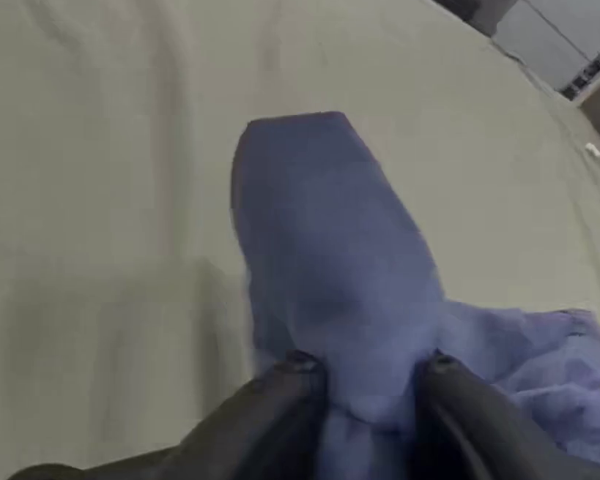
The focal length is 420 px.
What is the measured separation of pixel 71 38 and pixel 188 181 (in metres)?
0.144

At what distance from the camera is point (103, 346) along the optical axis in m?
0.173

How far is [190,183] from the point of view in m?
0.244

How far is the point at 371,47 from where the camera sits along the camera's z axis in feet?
1.644

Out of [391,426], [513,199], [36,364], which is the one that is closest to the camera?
[391,426]

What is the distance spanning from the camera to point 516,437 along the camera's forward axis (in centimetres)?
6.7

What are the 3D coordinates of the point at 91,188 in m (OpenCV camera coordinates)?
(-0.113, -0.023, 0.208)

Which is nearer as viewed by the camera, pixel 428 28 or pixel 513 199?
pixel 513 199

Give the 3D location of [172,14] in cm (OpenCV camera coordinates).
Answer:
(-12.0, -19.2, 32.2)

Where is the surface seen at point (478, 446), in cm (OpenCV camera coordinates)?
(3.1, 4.1, 6.9)

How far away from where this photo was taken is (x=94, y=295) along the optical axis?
182mm

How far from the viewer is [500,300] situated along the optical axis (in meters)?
0.335

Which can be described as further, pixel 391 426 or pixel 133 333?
pixel 133 333

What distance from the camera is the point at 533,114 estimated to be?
752 mm

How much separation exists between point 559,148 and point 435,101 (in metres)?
0.404

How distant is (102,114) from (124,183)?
5.3 cm

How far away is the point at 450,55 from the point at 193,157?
610 mm

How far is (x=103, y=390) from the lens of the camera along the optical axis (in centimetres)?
16.3

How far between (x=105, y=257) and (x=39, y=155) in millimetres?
70

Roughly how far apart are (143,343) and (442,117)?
442 millimetres

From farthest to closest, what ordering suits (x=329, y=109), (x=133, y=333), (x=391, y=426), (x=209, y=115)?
(x=329, y=109) → (x=209, y=115) → (x=133, y=333) → (x=391, y=426)

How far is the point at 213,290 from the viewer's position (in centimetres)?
21.7

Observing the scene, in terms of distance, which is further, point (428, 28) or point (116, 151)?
point (428, 28)
